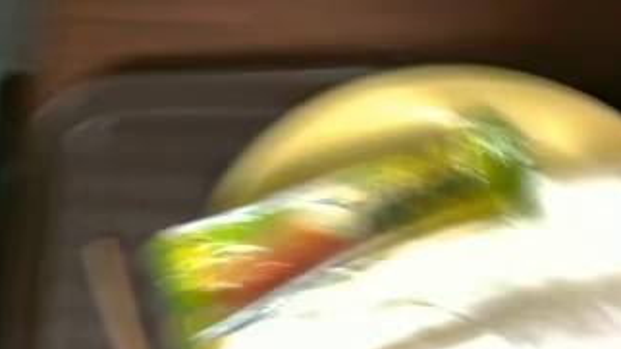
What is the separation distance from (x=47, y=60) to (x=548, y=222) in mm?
242

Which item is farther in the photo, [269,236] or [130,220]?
[130,220]

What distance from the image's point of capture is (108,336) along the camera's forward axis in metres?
0.273

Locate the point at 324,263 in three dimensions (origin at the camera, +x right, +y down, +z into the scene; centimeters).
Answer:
(0.5, 3.2, 22.4)

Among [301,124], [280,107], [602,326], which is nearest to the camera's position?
[602,326]

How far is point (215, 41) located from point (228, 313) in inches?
4.86

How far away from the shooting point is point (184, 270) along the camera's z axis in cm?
22.9

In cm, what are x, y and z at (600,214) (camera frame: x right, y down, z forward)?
(9.6, 1.4, 22.0)

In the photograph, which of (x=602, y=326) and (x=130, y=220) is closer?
(x=602, y=326)

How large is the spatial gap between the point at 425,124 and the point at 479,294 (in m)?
0.063

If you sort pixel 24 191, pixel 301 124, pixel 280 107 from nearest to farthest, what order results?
pixel 301 124 → pixel 280 107 → pixel 24 191

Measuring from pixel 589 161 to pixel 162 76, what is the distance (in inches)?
6.97

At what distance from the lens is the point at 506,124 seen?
0.741ft

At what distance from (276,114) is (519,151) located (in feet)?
0.315

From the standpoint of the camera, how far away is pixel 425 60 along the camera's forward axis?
252 millimetres

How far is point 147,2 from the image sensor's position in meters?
0.295

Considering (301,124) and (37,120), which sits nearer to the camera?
(301,124)

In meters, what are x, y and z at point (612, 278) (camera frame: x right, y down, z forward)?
(0.099, 0.035, 0.217)

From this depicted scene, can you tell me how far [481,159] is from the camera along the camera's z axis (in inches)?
8.93

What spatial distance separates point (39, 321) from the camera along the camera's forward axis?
0.938ft

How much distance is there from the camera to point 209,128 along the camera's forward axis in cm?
27.4

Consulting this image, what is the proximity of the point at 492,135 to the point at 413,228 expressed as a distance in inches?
1.65

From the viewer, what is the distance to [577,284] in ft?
0.723
